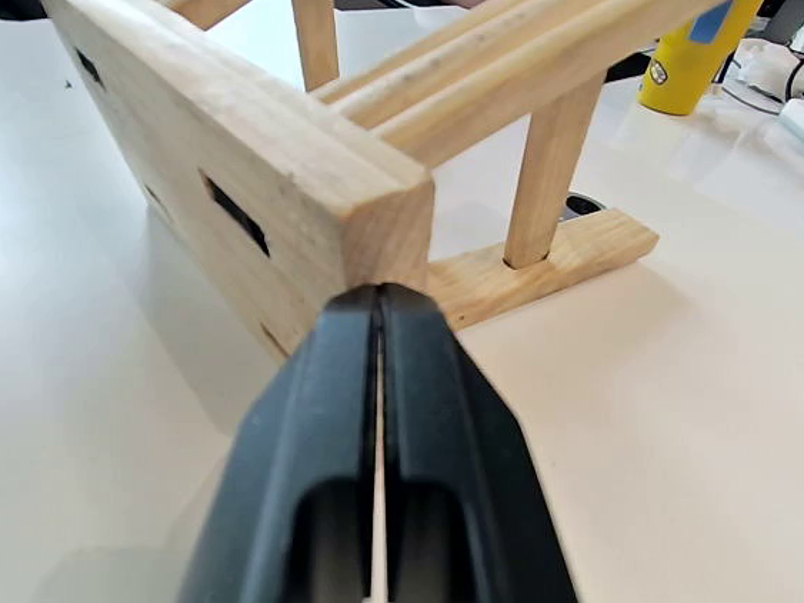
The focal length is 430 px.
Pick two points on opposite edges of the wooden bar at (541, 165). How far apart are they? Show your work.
True span ≈ 2.6 cm
Endpoints: (523, 160), (571, 175)
Span in pixels = √((571 - 523)² + (175 - 160)²) = 50 px
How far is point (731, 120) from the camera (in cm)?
53.3
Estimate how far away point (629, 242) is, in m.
0.278
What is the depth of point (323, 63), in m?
0.283
